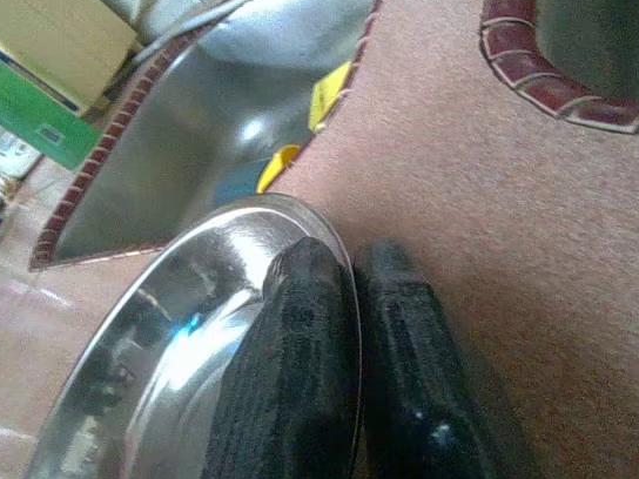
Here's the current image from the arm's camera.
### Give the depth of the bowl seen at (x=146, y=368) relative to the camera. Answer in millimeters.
192 mm

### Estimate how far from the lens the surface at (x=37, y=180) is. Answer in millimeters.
701 mm

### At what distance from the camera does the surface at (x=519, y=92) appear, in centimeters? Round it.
14 cm

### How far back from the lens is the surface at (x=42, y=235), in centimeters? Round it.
48 cm

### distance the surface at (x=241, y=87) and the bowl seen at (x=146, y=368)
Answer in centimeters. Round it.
46 cm

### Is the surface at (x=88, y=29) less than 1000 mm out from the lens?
Yep

